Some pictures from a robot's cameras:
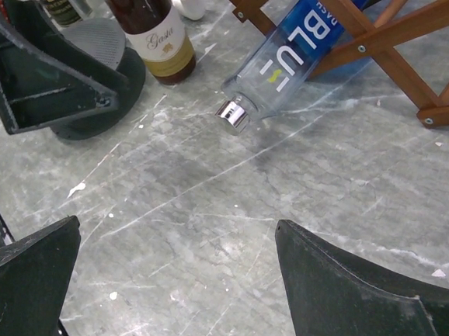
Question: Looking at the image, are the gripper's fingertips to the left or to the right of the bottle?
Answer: right

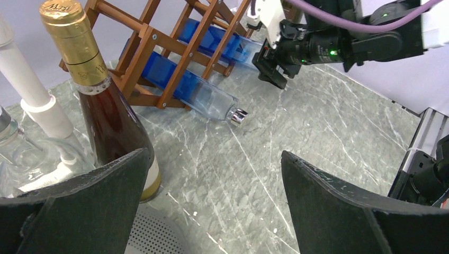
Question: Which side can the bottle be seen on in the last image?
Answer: left

